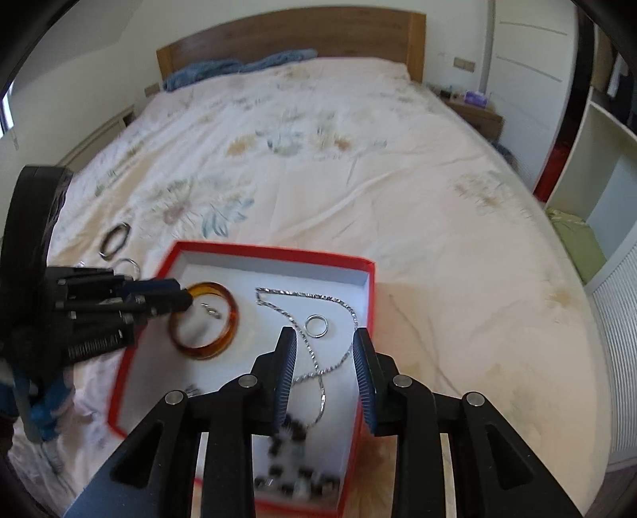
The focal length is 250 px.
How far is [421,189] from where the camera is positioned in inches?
11.46

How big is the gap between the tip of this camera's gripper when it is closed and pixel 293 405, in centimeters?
8.4

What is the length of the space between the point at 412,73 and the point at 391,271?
1.64 m

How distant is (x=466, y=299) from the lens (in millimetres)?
199

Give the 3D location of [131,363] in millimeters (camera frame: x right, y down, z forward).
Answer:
(-179, 85, 163)

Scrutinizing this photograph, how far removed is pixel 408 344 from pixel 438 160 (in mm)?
318

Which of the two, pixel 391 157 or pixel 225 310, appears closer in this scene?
pixel 225 310

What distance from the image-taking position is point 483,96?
1.01 m

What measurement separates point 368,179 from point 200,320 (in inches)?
10.46

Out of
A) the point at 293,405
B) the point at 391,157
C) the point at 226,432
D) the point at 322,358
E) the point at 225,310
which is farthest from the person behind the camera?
the point at 391,157

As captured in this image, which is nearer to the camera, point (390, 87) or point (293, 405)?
point (293, 405)

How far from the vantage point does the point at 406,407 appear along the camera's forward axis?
6.2 cm

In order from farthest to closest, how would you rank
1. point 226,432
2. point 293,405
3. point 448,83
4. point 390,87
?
point 448,83
point 390,87
point 293,405
point 226,432

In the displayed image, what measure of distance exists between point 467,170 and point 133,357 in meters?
0.51

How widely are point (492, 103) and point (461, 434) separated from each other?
190.1cm

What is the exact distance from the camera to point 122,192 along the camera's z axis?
0.37 m

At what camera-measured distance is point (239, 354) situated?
19.5 cm

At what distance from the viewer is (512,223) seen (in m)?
0.25

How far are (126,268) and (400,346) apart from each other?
34.8 centimetres

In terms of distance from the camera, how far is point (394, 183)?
0.989 ft

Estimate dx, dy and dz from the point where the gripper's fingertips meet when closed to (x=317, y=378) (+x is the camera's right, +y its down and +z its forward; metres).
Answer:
(-0.007, 0.049, 0.055)

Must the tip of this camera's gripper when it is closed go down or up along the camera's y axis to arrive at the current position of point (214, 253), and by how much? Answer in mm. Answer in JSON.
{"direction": "up", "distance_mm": 55}

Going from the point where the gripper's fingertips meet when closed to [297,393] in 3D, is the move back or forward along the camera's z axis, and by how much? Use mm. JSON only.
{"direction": "forward", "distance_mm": 48}

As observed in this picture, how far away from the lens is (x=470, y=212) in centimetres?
26.1

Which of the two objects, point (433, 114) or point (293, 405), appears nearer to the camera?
point (293, 405)

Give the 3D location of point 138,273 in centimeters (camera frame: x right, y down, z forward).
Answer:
(-24.4, 0.2, 25.5)

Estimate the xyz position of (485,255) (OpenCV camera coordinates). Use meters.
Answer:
(0.173, -0.017, 0.223)
